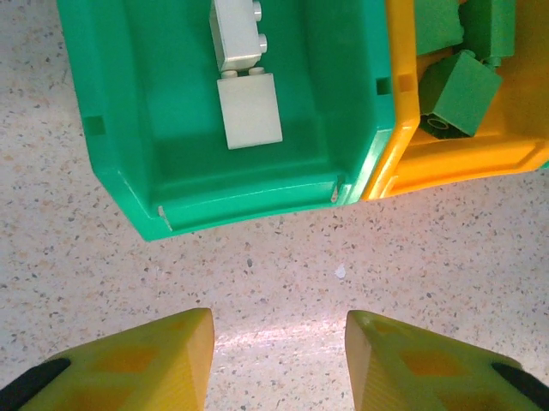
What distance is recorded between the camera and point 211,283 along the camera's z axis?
215 mm

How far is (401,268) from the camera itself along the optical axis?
23.8cm

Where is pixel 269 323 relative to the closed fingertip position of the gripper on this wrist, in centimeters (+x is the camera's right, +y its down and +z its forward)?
(-0.4, 4.6, 13.3)

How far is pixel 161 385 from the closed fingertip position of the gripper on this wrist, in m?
0.042

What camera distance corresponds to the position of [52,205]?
19.2cm

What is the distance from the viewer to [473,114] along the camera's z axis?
7.56 inches

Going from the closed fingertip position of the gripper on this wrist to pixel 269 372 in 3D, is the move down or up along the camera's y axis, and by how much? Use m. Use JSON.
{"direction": "down", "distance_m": 0.082}

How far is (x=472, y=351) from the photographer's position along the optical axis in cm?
6.6

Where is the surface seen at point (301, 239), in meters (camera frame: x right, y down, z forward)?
(0.018, 0.023, 0.222)

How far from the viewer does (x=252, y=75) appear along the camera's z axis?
18.4 cm

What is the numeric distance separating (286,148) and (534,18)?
15.5 cm

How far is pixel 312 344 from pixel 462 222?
0.140m

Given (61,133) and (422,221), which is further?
(422,221)

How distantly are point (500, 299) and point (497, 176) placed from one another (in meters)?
0.096

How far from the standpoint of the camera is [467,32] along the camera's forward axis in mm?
198

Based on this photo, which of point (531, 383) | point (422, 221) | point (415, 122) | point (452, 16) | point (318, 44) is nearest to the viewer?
point (531, 383)

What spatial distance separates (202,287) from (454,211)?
0.603 feet

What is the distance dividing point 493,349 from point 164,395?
0.295 meters

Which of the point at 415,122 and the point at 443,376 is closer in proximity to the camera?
the point at 443,376

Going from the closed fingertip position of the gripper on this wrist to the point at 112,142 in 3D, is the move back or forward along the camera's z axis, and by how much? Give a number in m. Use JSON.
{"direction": "forward", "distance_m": 0.030}

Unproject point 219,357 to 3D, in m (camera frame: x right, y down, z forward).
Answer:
(-0.037, 0.103, 0.223)

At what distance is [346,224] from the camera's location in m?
0.226

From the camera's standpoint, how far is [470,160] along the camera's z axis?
18.8 centimetres

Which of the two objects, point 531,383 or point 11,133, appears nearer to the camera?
point 531,383

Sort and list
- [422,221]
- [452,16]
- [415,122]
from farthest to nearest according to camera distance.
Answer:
[422,221]
[452,16]
[415,122]

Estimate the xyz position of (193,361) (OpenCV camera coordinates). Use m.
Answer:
(-0.018, 0.035, 0.074)

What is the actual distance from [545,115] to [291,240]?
6.43 inches
